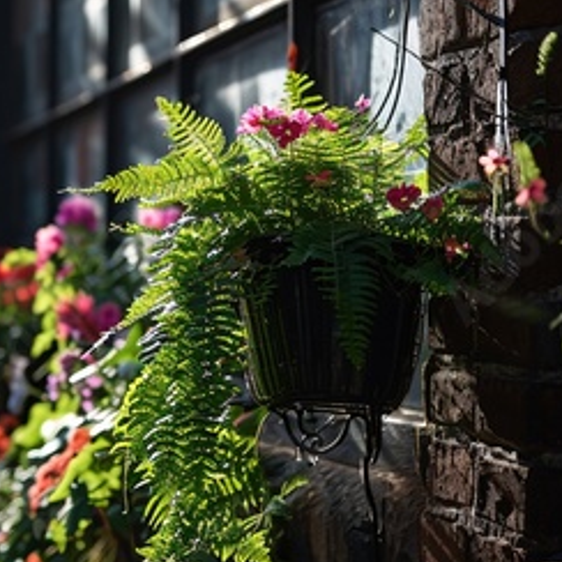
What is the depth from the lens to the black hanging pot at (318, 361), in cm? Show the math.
Edge pixels: (242, 319), (421, 319)
Real size across the view ≈ 26.2 cm
Apparent size = 421 - 242 = 179 px
Focal length ≈ 1620 px
Depth = focal length · real size / apparent size = 1620 · 26.2 / 179 = 237.1 cm
